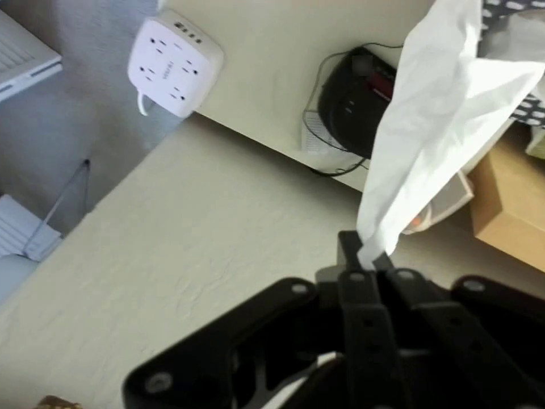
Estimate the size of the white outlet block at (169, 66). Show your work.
Real size: about 11.7 cm
Edges: (150, 98), (195, 26)
Size in the image = sqrt((195 - 150)^2 + (98 - 26)^2) = 85 px
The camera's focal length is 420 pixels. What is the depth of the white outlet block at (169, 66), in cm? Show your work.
Depth = focal length * real size / size in the image = 420 * 11.7 / 85 = 57.8 cm
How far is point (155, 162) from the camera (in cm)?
59.6
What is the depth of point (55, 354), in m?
0.397
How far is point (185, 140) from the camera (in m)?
0.635
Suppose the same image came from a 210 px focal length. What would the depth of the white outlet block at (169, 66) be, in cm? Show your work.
Depth = focal length * real size / size in the image = 210 * 11.7 / 85 = 28.9 cm
